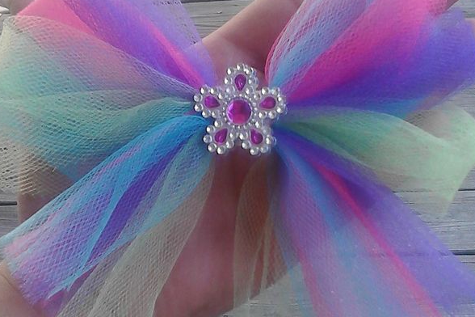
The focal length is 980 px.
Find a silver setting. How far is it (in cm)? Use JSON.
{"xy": [257, 117], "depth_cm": 31.2}
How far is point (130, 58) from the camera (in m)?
0.316
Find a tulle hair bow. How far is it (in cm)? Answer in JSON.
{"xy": [244, 124], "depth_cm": 31.3}
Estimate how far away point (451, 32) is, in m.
0.317
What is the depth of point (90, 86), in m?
0.314
